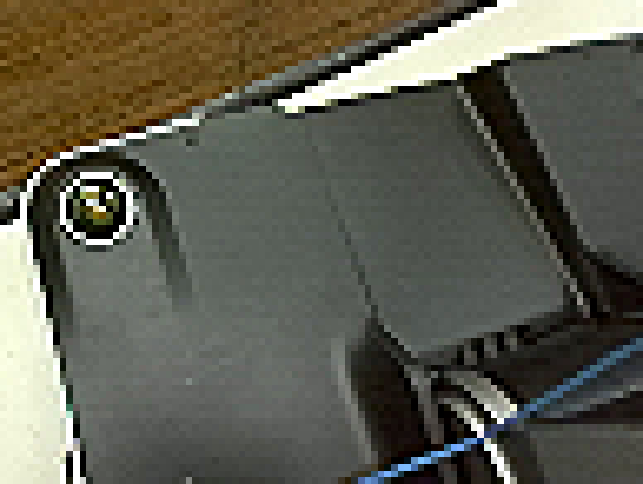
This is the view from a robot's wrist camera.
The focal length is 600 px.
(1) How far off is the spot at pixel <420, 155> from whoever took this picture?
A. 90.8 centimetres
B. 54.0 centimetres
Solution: B. 54.0 centimetres
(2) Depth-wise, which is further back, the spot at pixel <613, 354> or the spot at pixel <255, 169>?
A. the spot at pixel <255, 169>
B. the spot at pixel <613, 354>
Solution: A. the spot at pixel <255, 169>
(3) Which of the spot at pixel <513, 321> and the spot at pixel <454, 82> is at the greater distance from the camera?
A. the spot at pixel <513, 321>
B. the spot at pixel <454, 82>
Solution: B. the spot at pixel <454, 82>
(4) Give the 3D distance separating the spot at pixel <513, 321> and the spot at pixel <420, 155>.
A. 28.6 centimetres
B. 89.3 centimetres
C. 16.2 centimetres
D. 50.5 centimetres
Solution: C. 16.2 centimetres
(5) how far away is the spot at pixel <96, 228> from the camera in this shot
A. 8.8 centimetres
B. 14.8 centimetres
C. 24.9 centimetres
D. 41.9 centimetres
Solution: D. 41.9 centimetres
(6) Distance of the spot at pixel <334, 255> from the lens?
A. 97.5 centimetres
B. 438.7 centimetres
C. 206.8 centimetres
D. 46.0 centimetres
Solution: D. 46.0 centimetres
